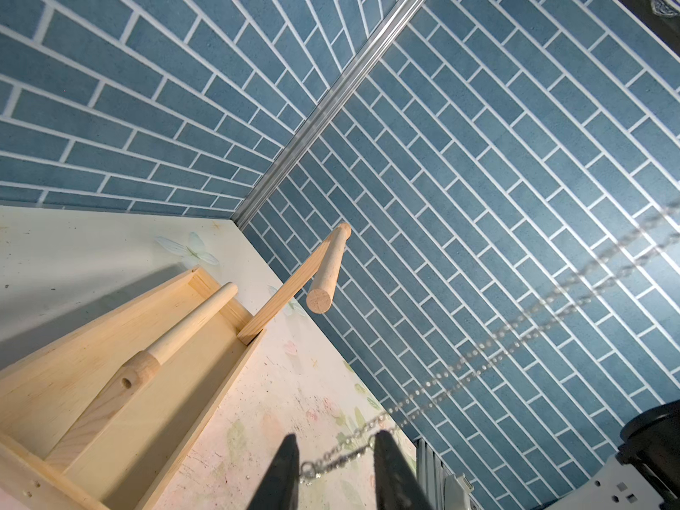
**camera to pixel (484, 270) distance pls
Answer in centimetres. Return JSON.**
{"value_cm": 65.4}

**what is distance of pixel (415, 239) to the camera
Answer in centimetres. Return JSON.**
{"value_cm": 69.0}

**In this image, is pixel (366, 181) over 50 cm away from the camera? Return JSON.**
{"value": true}

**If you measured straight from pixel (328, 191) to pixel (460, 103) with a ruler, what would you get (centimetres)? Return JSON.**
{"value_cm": 34.4}

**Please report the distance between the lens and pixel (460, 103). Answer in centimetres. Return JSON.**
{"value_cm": 63.9}

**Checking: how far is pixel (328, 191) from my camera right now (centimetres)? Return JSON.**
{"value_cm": 73.8}

